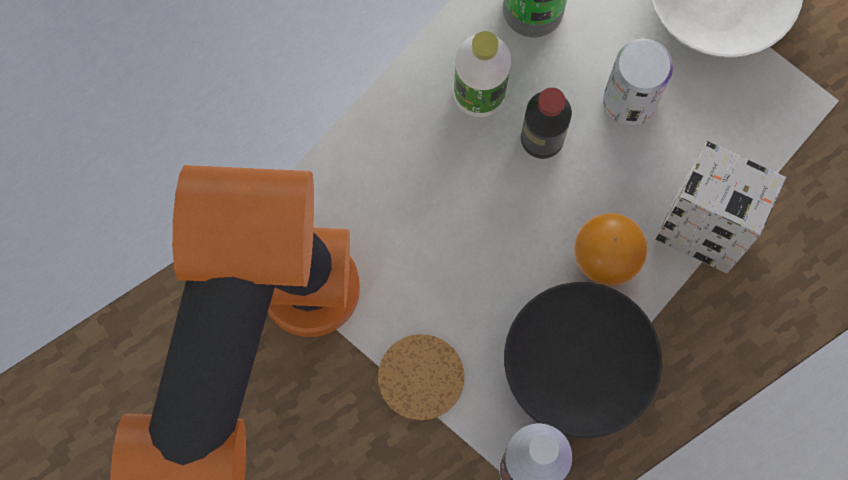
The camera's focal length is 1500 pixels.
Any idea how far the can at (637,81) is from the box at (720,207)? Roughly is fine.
around 0.2 metres

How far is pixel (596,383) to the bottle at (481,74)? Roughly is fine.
around 0.4 metres

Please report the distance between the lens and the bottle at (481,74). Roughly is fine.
around 1.7 metres

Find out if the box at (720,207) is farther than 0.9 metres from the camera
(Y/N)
Y

